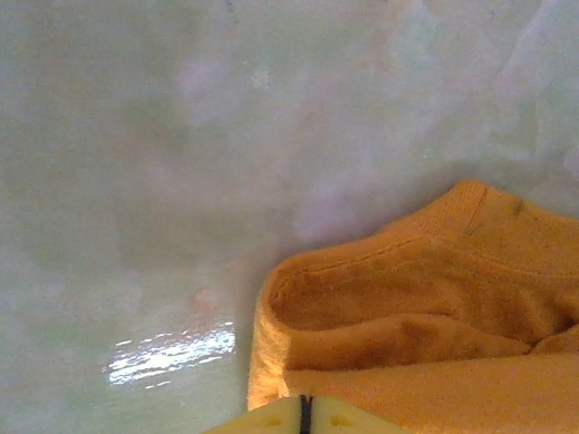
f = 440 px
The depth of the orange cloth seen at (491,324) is 6 in.
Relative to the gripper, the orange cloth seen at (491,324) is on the right.
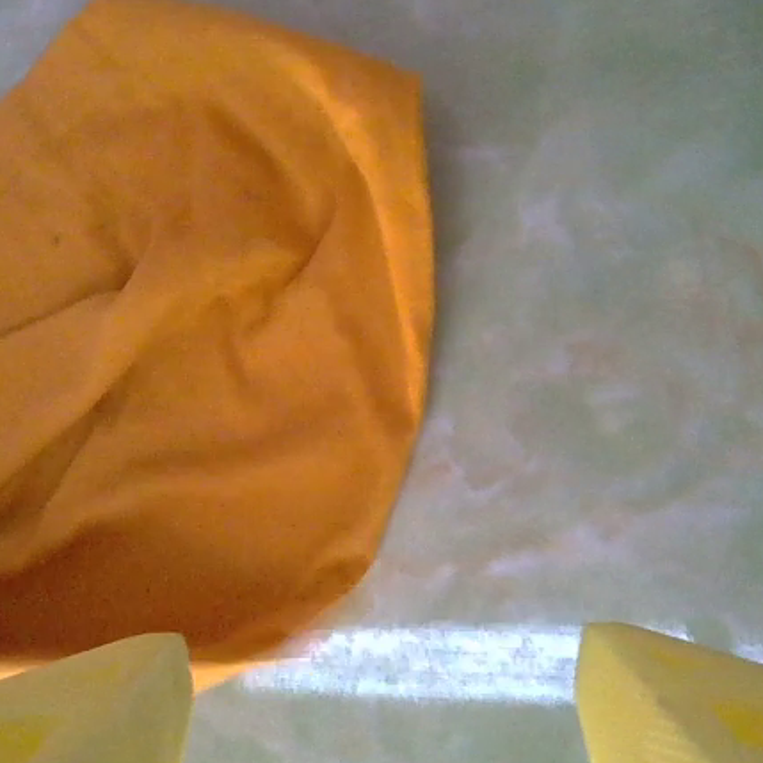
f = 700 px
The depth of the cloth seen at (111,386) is 9 in.
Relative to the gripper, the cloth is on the left.
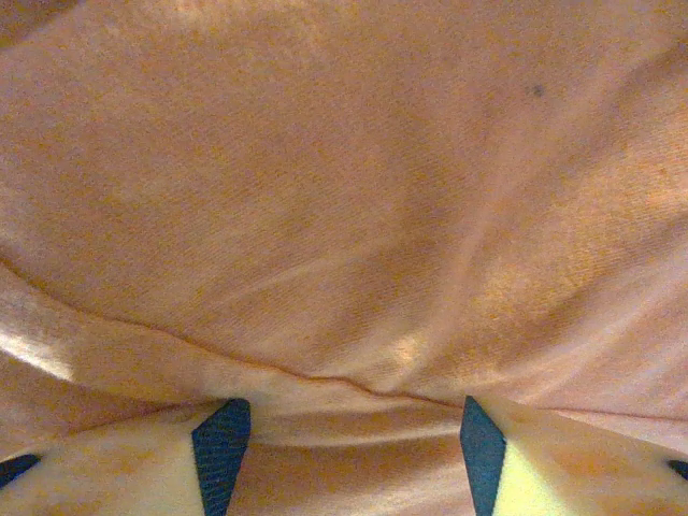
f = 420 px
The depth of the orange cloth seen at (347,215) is 3 in.
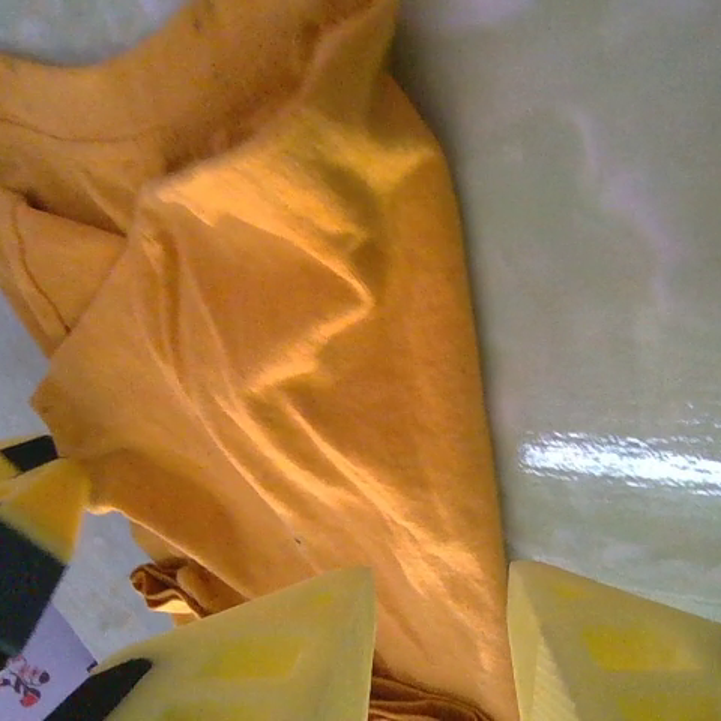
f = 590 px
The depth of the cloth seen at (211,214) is 6 in.
